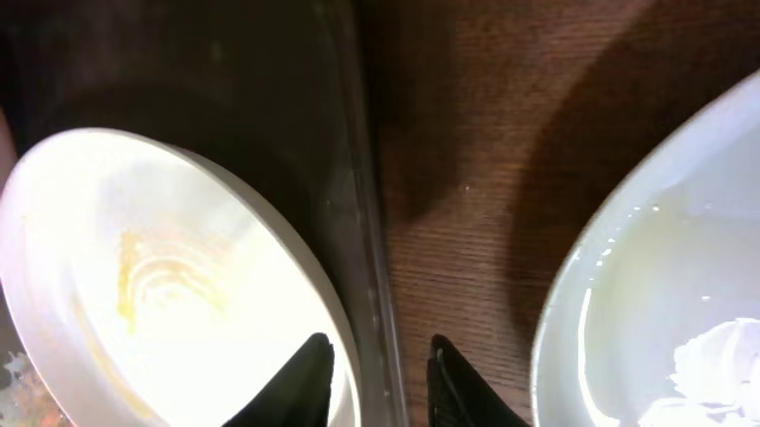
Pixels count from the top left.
Query: If this photo were printed on thin paper and viewed from the printed side, on which side would the smeared plate at (x=156, y=285) be: left or right?
Result: Left
Query: For a grab at the centre of this view, which way would the grab be too far relative to the smeared plate at (x=156, y=285), left or right?
Result: Right
